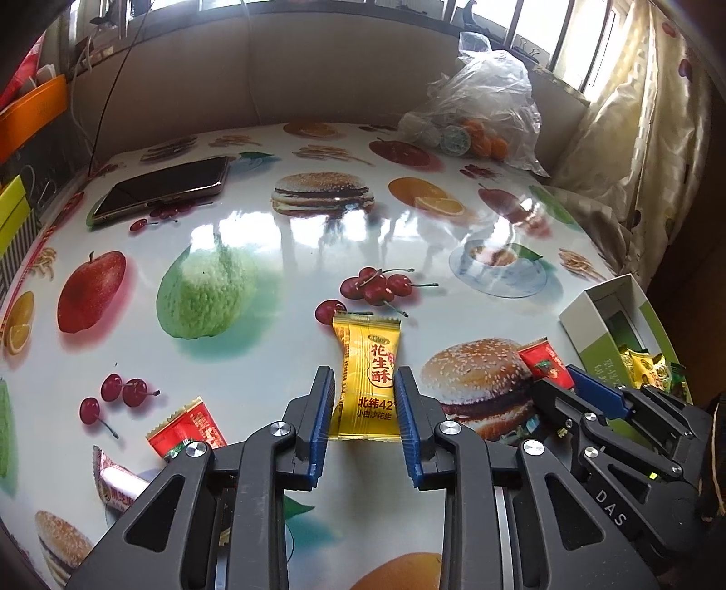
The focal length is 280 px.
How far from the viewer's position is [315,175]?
0.26 meters

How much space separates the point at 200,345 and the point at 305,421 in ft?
0.31

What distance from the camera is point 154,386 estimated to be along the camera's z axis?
0.12 meters

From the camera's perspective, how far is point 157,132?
298 millimetres

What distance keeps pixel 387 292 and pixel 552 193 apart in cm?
59.1

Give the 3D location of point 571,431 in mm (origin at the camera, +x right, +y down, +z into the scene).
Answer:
(111, 67, 106)

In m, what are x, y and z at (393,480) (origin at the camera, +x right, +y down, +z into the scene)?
(0.016, 0.085, 0.116)

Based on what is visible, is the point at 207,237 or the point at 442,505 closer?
the point at 442,505

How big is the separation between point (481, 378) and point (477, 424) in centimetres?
2.9

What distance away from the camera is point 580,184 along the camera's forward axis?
0.49m

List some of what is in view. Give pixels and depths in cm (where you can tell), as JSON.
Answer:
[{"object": "yellow peanut candy", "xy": [369, 377], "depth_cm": 11.0}, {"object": "foil-wrapped sweet", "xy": [116, 481]}, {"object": "tabletop", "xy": [272, 254], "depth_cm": 18.8}, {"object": "red packet", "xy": [188, 429], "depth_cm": 10.6}]

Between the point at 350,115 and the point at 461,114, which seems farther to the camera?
the point at 350,115

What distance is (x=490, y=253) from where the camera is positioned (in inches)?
8.91

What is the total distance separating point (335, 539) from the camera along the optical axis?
0.311 feet

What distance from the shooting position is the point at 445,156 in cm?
35.0

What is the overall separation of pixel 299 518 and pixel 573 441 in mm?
139

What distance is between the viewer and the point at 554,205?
326 millimetres

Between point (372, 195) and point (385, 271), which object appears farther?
point (372, 195)
